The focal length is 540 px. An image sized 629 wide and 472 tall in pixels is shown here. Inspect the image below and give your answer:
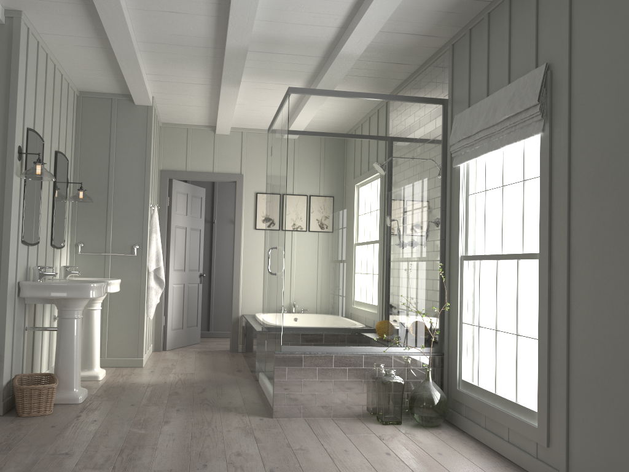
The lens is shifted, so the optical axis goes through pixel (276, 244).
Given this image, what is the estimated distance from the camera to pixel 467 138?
11.9 feet

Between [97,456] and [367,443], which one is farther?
[367,443]

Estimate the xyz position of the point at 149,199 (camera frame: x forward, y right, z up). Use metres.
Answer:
(5.58, -1.31, 0.46)

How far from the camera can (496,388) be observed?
329 centimetres

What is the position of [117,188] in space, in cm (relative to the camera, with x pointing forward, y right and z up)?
(555, -163, 57)

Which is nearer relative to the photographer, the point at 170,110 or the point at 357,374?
the point at 357,374

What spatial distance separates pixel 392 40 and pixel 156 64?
2.01 metres

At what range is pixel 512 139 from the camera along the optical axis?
3.12 meters

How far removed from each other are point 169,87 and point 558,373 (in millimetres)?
4193

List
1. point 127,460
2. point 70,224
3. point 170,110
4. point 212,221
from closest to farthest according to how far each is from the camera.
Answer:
point 127,460 < point 70,224 < point 170,110 < point 212,221

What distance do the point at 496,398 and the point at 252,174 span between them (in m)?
4.27

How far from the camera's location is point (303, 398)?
3.82m

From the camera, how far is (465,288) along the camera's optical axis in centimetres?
371

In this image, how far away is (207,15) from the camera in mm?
3765

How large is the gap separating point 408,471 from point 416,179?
2.08 m

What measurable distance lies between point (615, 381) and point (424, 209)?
193 cm

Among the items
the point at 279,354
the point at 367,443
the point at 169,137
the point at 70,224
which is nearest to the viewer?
the point at 367,443

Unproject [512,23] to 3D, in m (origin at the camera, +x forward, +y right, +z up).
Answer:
(3.23, 1.41, 1.31)

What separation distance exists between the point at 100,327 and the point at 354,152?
3.17 m

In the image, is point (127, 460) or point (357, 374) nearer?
point (127, 460)

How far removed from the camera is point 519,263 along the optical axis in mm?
3102

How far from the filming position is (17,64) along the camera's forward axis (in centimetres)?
376

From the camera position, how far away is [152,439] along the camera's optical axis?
3.26m
